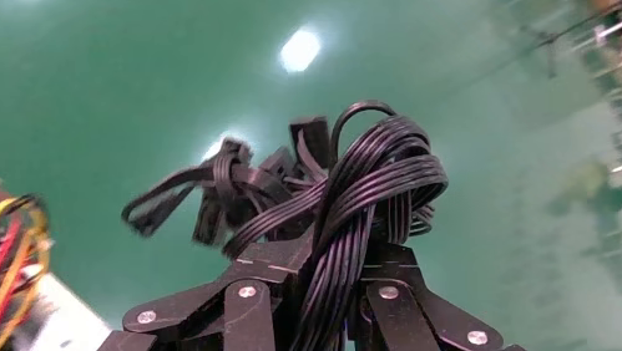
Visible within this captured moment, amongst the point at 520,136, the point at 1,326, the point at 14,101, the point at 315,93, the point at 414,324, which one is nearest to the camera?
the point at 414,324

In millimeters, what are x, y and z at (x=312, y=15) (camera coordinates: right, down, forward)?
(4, -732, 2561)

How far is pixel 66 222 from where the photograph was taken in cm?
139.2

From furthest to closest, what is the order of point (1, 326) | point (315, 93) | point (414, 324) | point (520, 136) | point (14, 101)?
point (520, 136), point (315, 93), point (14, 101), point (1, 326), point (414, 324)

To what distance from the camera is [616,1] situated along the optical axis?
257.73 inches

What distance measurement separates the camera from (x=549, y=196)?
383.8 centimetres

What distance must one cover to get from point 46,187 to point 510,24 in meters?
4.070

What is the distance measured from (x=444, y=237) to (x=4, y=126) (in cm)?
201.0

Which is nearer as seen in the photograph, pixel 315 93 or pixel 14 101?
pixel 14 101

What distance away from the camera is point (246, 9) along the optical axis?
225.1 cm

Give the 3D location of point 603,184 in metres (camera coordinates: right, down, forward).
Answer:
(2.581, 0.088, 4.827)

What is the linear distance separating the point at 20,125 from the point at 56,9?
41.9cm

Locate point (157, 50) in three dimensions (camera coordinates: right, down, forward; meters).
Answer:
(-0.511, -0.414, 1.833)

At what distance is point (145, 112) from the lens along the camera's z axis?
170.0cm

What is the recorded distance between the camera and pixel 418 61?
315.1cm

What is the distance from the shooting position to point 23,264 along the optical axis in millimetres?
251

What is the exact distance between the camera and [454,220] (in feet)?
9.266

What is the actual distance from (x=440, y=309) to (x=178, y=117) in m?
1.751

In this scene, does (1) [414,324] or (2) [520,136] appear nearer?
(1) [414,324]

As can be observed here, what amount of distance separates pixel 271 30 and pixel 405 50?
104.6cm

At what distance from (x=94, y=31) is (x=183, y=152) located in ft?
1.486

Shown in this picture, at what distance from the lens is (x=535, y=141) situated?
401.0cm
